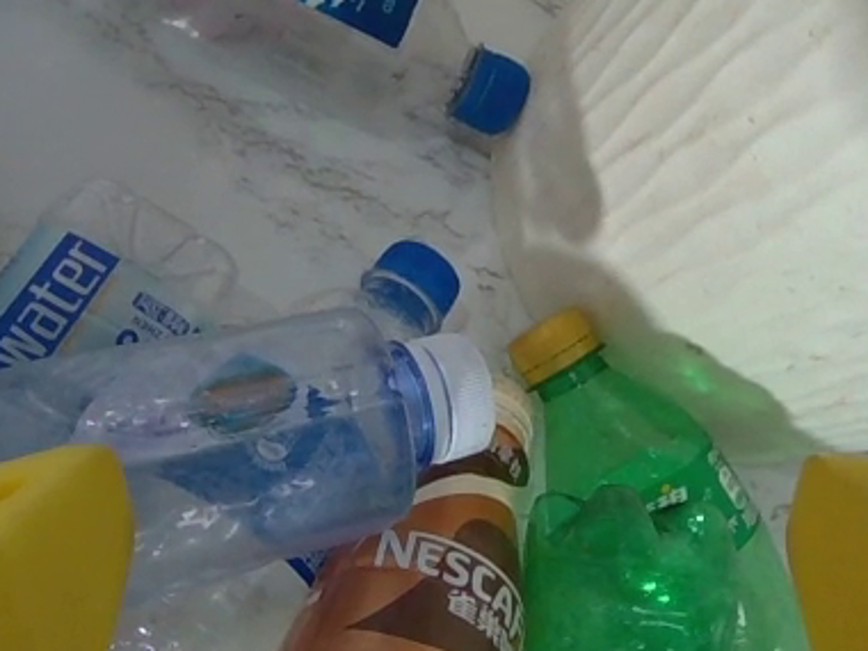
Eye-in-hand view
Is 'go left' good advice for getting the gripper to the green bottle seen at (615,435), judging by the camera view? no
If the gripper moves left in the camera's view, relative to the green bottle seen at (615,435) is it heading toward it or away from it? away from it
